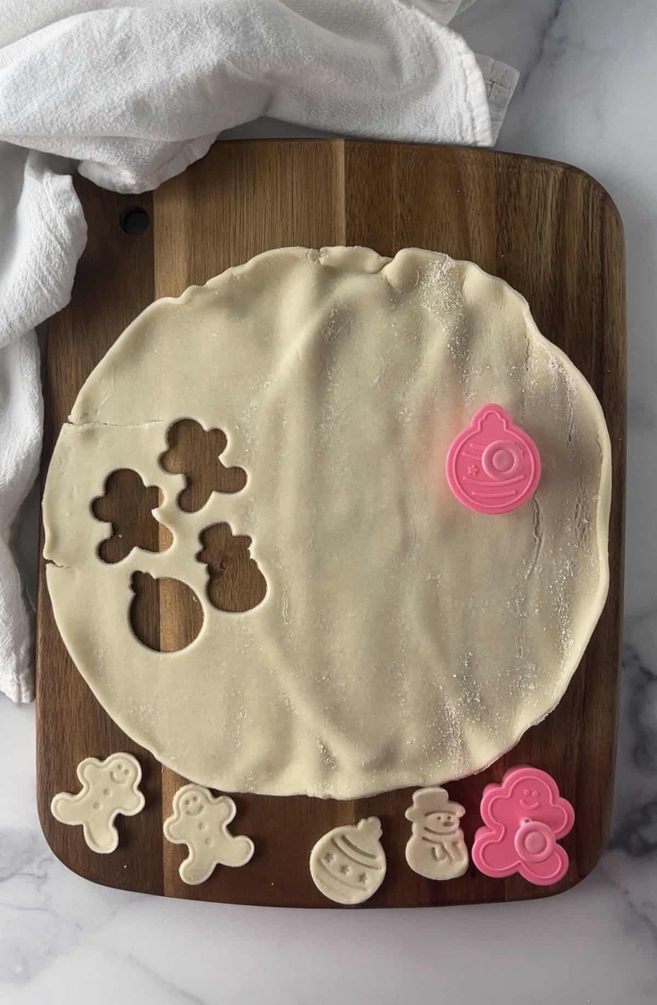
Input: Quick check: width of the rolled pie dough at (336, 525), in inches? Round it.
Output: 11 in.
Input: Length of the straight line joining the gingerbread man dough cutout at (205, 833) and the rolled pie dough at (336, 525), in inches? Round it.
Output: 7 in.
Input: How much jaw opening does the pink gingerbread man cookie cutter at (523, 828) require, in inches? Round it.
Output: 2 in.
